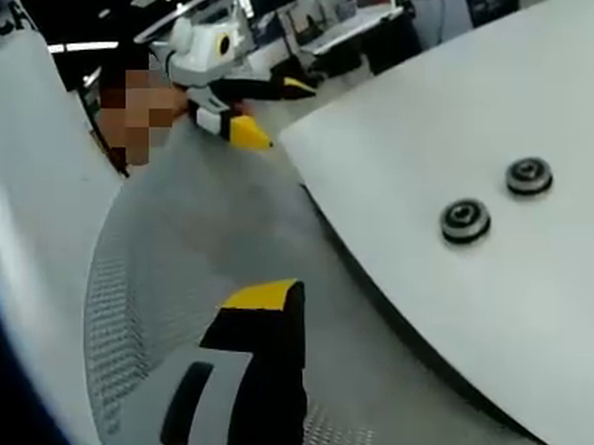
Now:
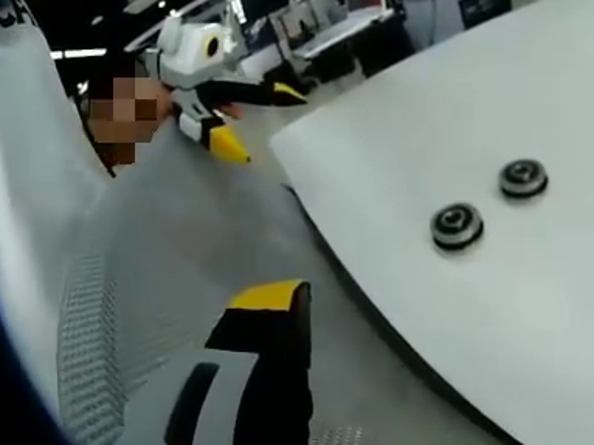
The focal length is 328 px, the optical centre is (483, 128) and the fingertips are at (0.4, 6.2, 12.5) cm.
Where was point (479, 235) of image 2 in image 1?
[486, 230]
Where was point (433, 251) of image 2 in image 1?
[442, 245]
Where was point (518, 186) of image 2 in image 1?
[524, 184]
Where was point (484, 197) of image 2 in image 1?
[491, 194]
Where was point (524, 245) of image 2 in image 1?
[530, 242]
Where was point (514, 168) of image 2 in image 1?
[520, 166]
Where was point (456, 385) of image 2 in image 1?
[464, 373]
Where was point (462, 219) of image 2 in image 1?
[471, 214]
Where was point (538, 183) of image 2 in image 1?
[544, 181]
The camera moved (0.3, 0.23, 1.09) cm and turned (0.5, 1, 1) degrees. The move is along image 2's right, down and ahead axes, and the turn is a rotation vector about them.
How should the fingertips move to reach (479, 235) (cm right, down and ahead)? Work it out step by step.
Same point in image 1: (486, 230)
Lens distortion: small
Without the rotation = (486, 230) rotated by (-0.5, -1, -1) degrees = (482, 233)
Shift in x = 482 - 479 = 3 px, too small to triangulate
Estimated depth: about 25.1 cm
Right of the camera: about -0.3 cm
Down from the camera: about 8.5 cm
Offset = (right, down, depth) - fingertips = (-0.3, 8.5, 25.1) - (0.4, 6.2, 12.5) = (-0.7, 2.3, 12.6) cm
If I closed now, would that point be between the fingertips? no
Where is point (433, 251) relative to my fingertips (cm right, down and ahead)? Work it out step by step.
Same point in image 1: (442, 245)
Lens distortion: small
Without the rotation = (442, 245) rotated by (-0.5, -1, -1) degrees = (438, 249)
Shift in x = 438 - 433 = 5 px, too small to triangulate
Estimated depth: about 25.4 cm
Right of the camera: about -4.1 cm
Down from the camera: about 10.1 cm
Offset = (right, down, depth) - fingertips = (-4.1, 10.1, 25.4) - (0.4, 6.2, 12.5) = (-4.5, 3.9, 12.9) cm
If I closed now, would that point be between the fingertips? no
